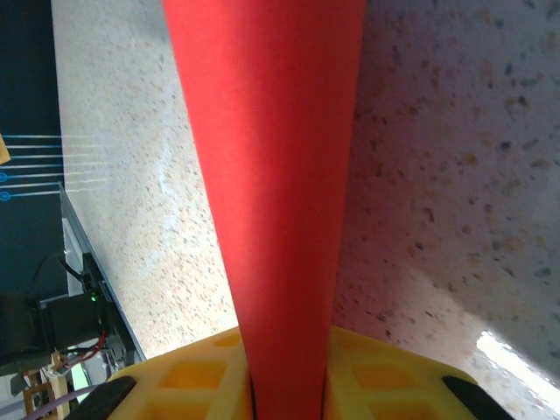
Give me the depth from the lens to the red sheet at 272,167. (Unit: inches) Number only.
1.7

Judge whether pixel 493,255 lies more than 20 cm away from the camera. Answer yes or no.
no

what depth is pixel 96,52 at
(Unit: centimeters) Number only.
34.6

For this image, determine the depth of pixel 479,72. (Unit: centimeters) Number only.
8.7

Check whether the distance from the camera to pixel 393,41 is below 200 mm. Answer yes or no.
yes

